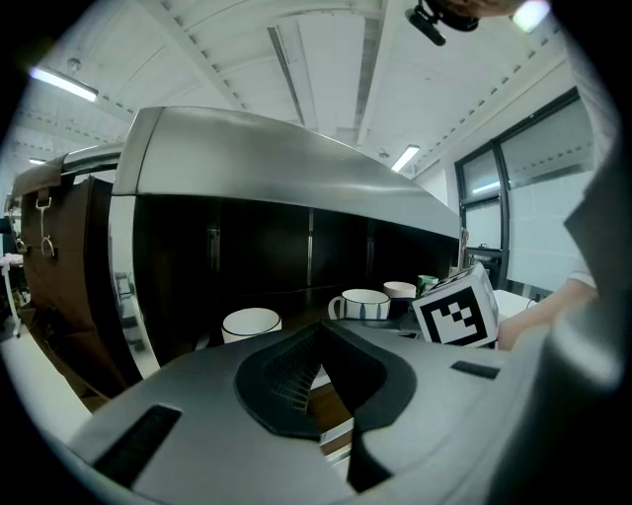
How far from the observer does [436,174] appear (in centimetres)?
247.2

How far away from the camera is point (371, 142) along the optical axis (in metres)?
2.441

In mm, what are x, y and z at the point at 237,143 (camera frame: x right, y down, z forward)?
(-62, -84, 92)

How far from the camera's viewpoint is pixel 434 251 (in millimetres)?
495

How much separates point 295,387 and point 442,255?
62.6 centimetres

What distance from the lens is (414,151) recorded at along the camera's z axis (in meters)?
1.911

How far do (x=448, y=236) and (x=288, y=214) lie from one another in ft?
1.765

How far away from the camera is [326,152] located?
12.8 cm

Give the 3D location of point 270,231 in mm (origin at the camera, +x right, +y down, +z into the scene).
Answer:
(-178, -76, 539)

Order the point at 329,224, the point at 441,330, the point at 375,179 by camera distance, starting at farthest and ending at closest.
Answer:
the point at 329,224, the point at 375,179, the point at 441,330

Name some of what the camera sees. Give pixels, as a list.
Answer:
- panelled ceiling [326,58]

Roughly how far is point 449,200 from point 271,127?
345.4 cm

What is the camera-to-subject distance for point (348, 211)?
0.485 feet

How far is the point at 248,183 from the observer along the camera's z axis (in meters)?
0.101

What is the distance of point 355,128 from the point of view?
6.757ft

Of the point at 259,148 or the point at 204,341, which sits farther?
the point at 204,341

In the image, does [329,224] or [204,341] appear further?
[329,224]

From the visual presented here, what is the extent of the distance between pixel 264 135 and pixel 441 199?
3578mm
